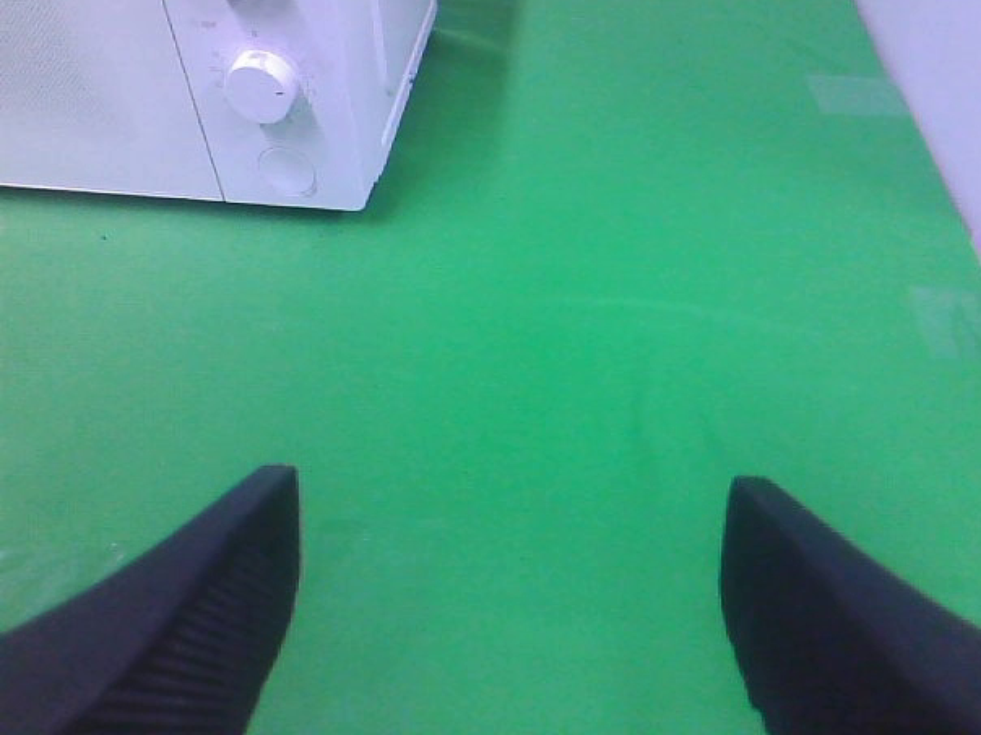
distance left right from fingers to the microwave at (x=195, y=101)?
Lining my fingers up with the microwave at (x=195, y=101) takes a sideways move of 18.0 centimetres left.

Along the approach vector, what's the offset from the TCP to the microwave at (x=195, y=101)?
The fingertips would draw level with the microwave at (x=195, y=101) after a forward move of 38.9 centimetres.

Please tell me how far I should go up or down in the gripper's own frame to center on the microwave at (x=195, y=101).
In the eye-in-hand camera, the up/down gap between the gripper's aim and the microwave at (x=195, y=101) is 2.0 centimetres up.

